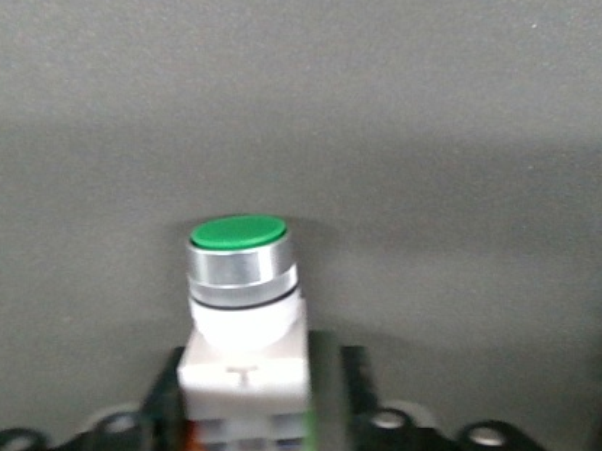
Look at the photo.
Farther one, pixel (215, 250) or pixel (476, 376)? pixel (476, 376)
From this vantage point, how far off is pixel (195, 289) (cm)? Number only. 14.1
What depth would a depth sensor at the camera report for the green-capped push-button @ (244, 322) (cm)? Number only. 13.8
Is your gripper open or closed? It's hard to tell from this view
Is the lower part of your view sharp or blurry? It looks somewhat blurry, especially around the dark parts at the bottom edge.
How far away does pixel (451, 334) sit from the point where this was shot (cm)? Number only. 17.2
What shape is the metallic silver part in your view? It is a short, round cylinder.
